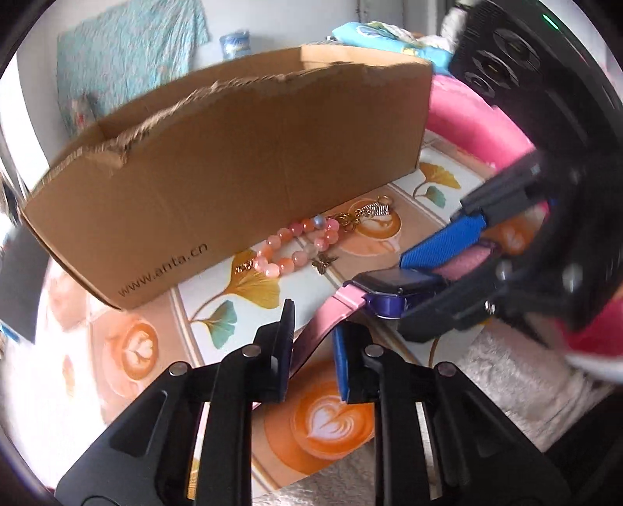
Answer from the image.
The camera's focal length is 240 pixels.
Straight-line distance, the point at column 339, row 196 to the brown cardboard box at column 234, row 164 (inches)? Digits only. 3.7
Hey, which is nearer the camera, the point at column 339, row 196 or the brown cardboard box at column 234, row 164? brown cardboard box at column 234, row 164
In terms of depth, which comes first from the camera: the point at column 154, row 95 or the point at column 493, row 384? point at column 493, row 384
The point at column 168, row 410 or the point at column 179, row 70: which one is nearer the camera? point at column 168, row 410
